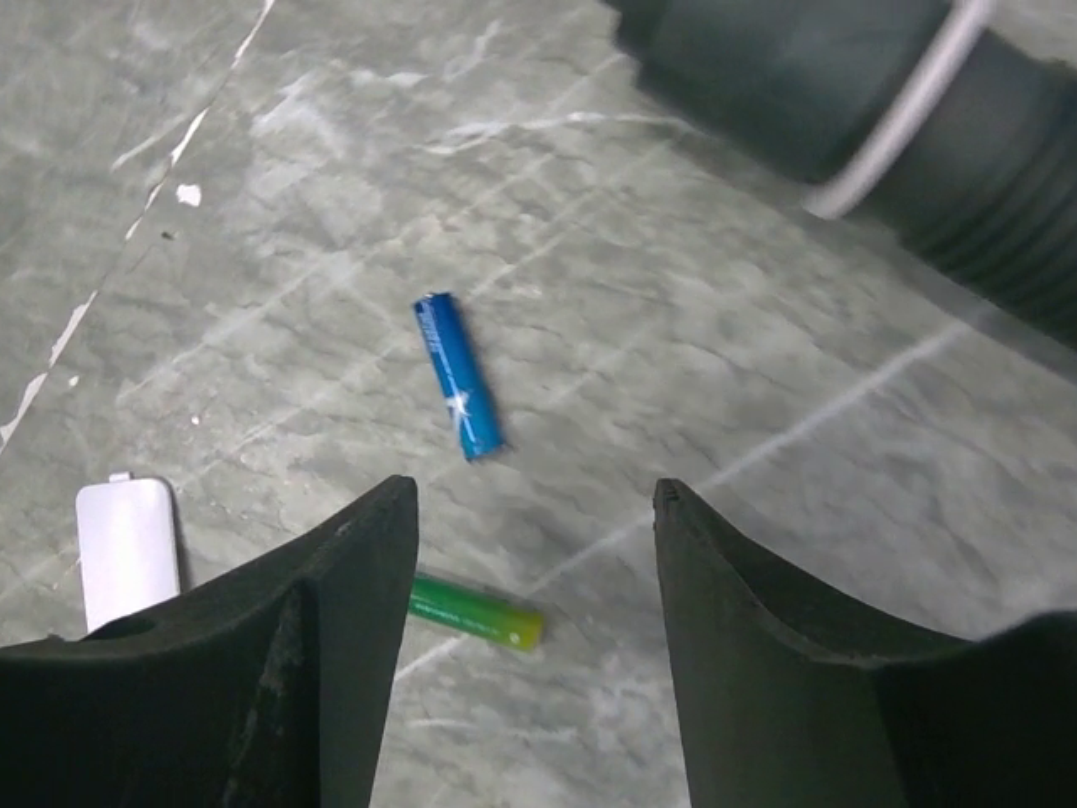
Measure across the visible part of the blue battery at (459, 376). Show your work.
True span ≈ 4.2 cm
Edges: (432, 295), (486, 452)
Span in pixels = √((486 - 432)² + (452 - 295)²) = 166 px
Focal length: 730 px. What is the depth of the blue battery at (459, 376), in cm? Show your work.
Distance = focal length · true span / span in pixels = 730 · 4.2 / 166 = 18.5 cm
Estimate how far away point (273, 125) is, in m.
0.192
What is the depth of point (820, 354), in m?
0.187
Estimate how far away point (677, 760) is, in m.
0.196
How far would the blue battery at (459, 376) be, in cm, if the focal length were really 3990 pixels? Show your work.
Distance = focal length · true span / span in pixels = 3990 · 4.2 / 166 = 101.0 cm
